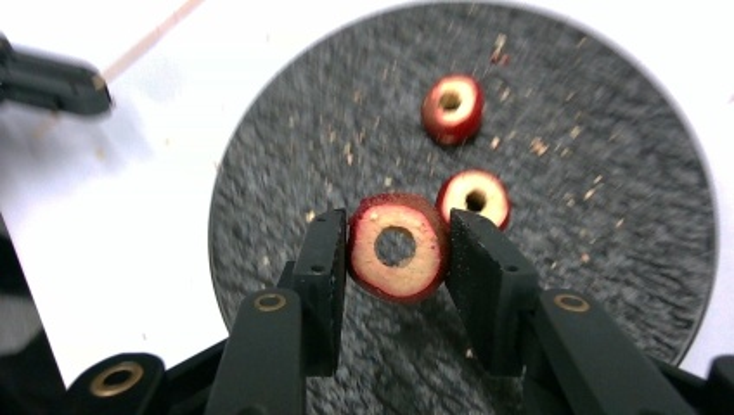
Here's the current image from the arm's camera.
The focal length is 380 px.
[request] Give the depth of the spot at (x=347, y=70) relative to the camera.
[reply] approximately 19.7 cm
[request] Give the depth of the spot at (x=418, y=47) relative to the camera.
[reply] approximately 19.1 cm
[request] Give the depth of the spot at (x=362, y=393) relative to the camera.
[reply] approximately 15.1 cm
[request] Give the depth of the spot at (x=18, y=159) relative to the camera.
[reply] approximately 25.7 cm
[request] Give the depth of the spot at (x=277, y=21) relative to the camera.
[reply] approximately 24.0 cm
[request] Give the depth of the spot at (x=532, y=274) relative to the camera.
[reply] approximately 7.0 cm
